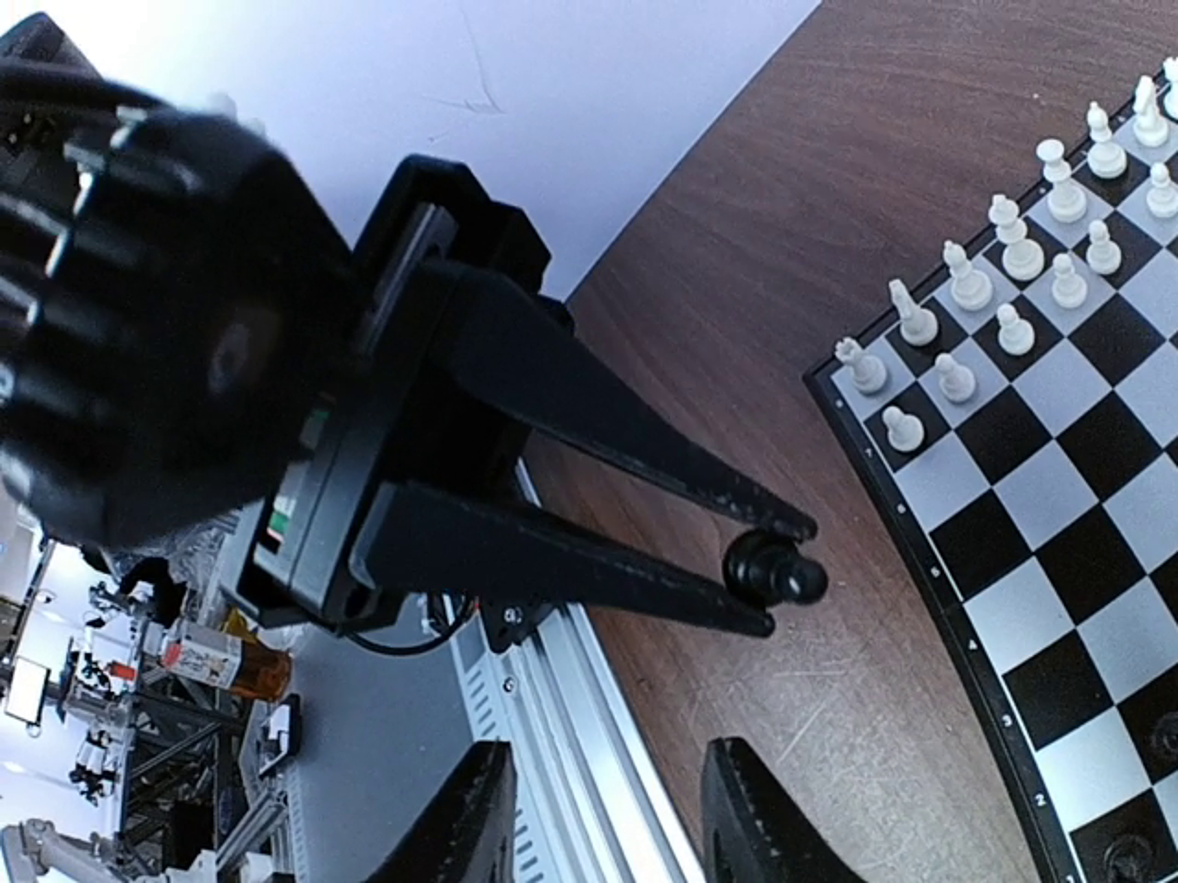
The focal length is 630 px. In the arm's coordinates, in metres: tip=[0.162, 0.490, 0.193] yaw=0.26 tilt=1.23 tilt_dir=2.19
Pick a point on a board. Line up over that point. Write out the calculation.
Board: pixel (1033, 506)
Where the gripper would land: (939, 776)
Offset right in the image ≈ 0.066 m
Offset up in the image ≈ 0.083 m
Image right, in the arm's axes = (cos(yaw), sin(yaw)) = (cos(0.26), sin(0.26)) = (0.966, 0.257)
Image up, in the arm's axes = (-sin(yaw), cos(yaw)) = (-0.257, 0.966)
Move = offset right · image right + offset up · image up = 0.066 · (0.966, 0.257) + 0.083 · (-0.257, 0.966) = (0.042, 0.097) m
Target = tip + move = (0.162, 0.490) + (0.042, 0.097) = (0.204, 0.587) m
Length of the move = √(0.042² + 0.097²) = 0.106 m
Lined up before the move (within 0.02 m)? 0.106 ≥ 0.02, so no
